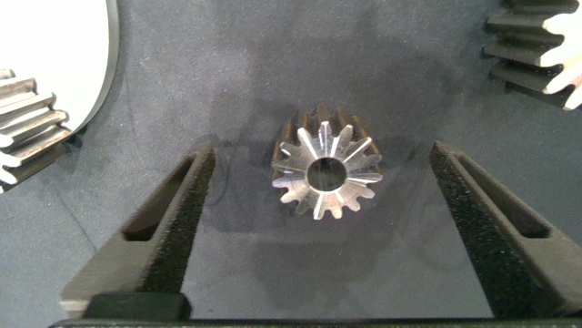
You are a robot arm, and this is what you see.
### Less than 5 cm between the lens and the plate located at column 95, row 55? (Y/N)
N

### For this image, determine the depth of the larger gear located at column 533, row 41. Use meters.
Roughly 0.095 m from the viewpoint.

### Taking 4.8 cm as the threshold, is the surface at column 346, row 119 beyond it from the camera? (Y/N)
Y

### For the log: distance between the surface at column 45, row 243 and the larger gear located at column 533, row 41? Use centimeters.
I'd say 24.2 cm.

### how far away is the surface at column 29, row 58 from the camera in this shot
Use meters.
Its depth is about 0.110 m.

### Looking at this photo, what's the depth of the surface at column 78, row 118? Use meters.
That's 0.121 m.

